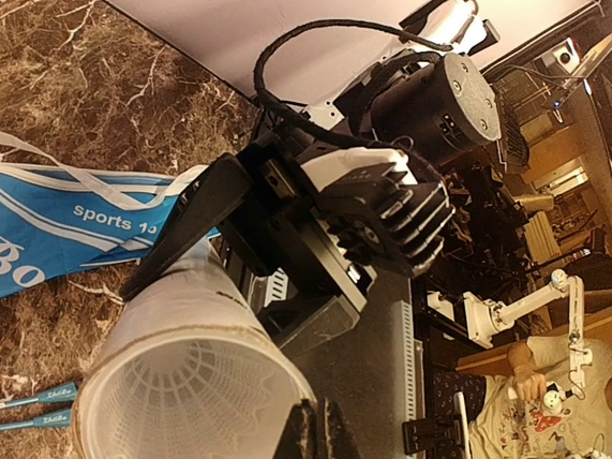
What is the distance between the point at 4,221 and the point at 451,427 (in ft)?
2.452

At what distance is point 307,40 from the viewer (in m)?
0.676

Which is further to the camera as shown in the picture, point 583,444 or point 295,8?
point 583,444

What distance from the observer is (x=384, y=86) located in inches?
10.06

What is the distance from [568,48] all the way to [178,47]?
2.742ft

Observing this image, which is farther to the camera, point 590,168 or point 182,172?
point 590,168

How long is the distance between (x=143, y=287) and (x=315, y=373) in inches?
18.27

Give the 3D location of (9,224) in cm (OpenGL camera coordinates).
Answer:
(-31.8, 0.3, -30.6)

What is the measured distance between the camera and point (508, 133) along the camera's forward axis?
71.3 cm

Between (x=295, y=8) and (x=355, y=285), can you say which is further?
(x=295, y=8)

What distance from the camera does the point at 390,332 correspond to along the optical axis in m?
0.739

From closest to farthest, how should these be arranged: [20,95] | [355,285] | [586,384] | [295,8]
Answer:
[355,285] → [20,95] → [295,8] → [586,384]

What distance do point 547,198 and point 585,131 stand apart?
3.251ft

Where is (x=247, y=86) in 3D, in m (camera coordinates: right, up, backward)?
(-0.132, 0.318, -0.773)

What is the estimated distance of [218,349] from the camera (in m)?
0.117

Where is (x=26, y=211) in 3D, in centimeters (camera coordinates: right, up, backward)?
(-31.2, 1.8, -32.8)

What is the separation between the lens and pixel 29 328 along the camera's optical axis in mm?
298

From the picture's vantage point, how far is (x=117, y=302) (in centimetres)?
38.4

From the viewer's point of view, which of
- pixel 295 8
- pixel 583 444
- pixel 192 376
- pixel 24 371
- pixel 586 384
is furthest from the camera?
pixel 586 384

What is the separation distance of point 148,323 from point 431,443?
2.300 ft

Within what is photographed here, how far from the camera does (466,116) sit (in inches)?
6.72

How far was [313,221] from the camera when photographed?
18.2 centimetres

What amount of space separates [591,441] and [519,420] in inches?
9.32
